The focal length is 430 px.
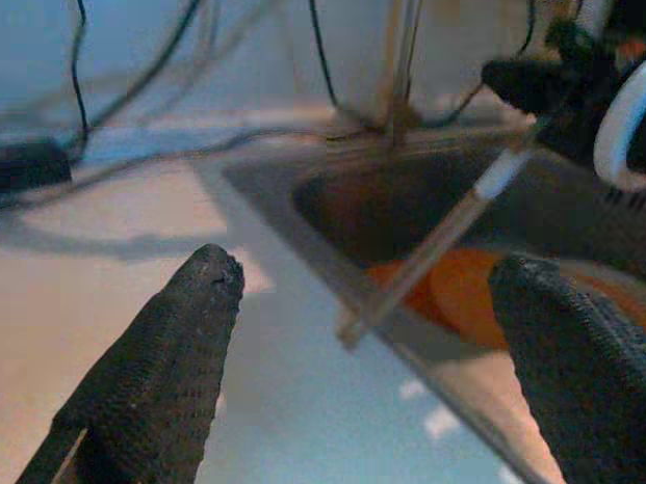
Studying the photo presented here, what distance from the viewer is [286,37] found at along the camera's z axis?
48.4 cm

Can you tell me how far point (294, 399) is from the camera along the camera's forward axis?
8.08 inches

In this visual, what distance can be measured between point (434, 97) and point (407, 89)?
5.17 inches

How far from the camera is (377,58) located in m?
0.556

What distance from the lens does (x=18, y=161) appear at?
0.374 m

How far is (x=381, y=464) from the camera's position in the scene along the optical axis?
6.97 inches

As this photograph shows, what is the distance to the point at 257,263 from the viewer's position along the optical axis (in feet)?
1.010

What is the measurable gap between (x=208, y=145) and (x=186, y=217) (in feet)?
0.539

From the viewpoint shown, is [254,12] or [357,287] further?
[254,12]

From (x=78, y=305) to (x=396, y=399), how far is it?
196mm

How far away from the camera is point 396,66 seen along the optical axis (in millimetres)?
538

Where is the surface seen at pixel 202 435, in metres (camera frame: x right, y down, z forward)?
(-0.022, 0.035, 0.075)

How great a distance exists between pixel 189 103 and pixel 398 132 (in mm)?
262

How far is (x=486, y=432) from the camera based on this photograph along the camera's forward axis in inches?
7.49

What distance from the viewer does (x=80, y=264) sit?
296 millimetres

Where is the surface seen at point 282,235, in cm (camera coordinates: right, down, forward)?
(-3.3, -0.5, 34.5)

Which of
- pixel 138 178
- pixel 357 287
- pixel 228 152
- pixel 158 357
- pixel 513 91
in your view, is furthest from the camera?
pixel 228 152

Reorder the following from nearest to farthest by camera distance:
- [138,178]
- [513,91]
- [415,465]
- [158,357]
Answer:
1. [158,357]
2. [415,465]
3. [513,91]
4. [138,178]

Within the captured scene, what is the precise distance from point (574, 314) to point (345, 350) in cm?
17.3

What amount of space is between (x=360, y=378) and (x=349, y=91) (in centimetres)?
44.1

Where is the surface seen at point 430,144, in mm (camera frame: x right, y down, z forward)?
(149, -135, 587)

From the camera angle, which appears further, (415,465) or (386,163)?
(386,163)

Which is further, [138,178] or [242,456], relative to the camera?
[138,178]
